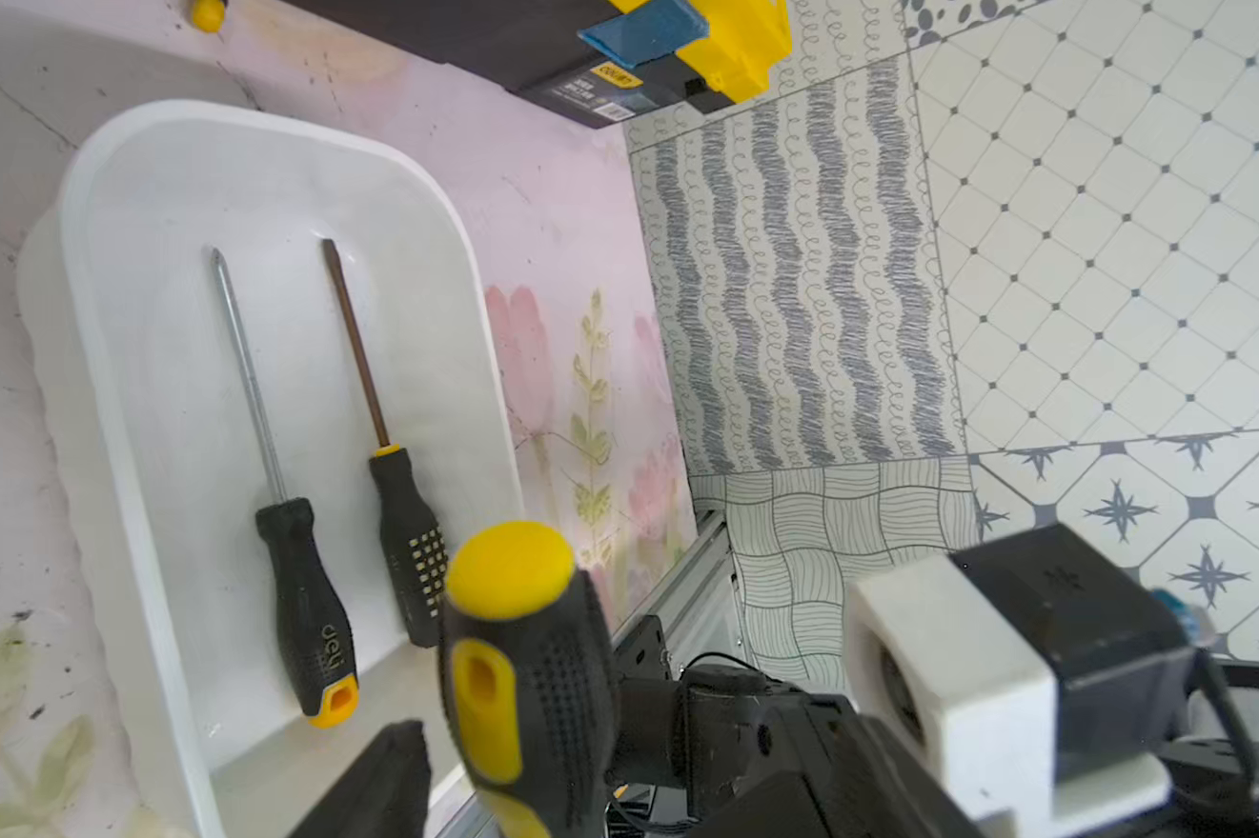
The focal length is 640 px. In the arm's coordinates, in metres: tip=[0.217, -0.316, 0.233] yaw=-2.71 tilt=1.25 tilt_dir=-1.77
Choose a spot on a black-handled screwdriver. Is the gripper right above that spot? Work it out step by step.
Black-handled screwdriver: at (310, 613)
Where the gripper would land: (5, 719)
Error right in the picture ≈ 0.079 m
Error up in the picture ≈ 0.034 m
Picture right, in the arm's axes = (cos(yaw), sin(yaw)) = (cos(-2.71), sin(-2.71)) = (-0.908, -0.418)
Picture up, in the arm's axes = (-sin(yaw), cos(yaw)) = (0.418, -0.908)
Move = error right × picture right + error up × picture up = 0.079 × (-0.908, -0.418) + 0.034 × (0.418, -0.908) = (-0.058, -0.064) m
Goal = tip + move = (0.217, -0.316) + (-0.058, -0.064) = (0.159, -0.380) m
Length of the move = √((-0.058)² + (-0.064)²) = 0.086 m
Lined up (within 0.02 m)? 0.086 ≥ 0.02, so no
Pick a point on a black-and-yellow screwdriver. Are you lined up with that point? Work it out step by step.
Black-and-yellow screwdriver: at (525, 641)
Where the gripper would land: (5, 719)
Error right in the picture ≈ -0.024 m, after correcting for the viewing angle (in raw pixels, the point is right of the landing spot)
Error up in the picture ≈ 0.014 m
Picture right, in the arm's axes = (cos(yaw), sin(yaw)) = (cos(-2.71), sin(-2.71)) = (-0.908, -0.418)
Picture up, in the arm's axes = (-sin(yaw), cos(yaw)) = (0.418, -0.908)
Move = error right × picture right + error up × picture up = -0.024 × (-0.908, -0.418) + 0.014 × (0.418, -0.908) = (0.028, -0.003) m
Goal = tip + move = (0.217, -0.316) + (0.028, -0.003) = (0.245, -0.319) m
Length of the move = √(0.028² + (-0.003)²) = 0.028 m
Lined up (within 0.02 m)? 0.028 ≥ 0.02, so no
